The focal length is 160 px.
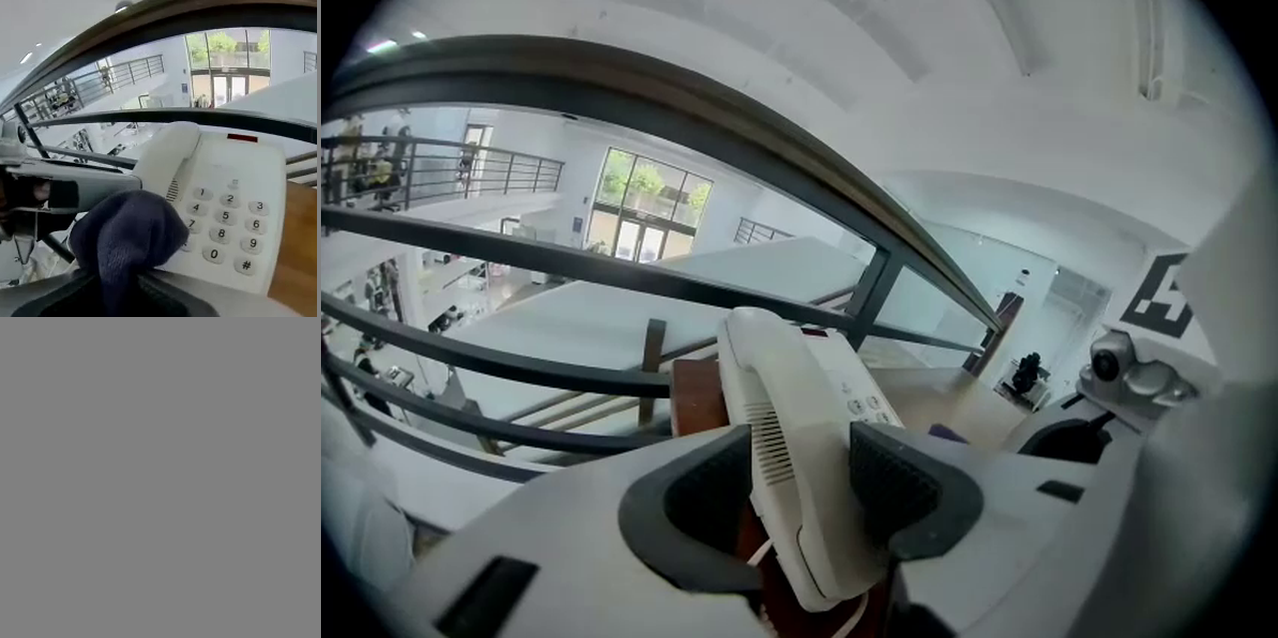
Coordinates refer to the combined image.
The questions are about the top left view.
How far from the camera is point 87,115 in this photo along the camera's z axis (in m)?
0.538

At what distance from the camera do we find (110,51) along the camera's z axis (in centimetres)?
33.2

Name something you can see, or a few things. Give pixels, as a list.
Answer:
- dark blue terry cloth (119,263)

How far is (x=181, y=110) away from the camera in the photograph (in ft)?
1.218

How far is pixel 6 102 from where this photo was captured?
0.753m

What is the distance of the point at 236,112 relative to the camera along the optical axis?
322 millimetres

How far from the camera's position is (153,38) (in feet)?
0.923

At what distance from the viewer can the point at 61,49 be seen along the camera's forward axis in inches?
14.51
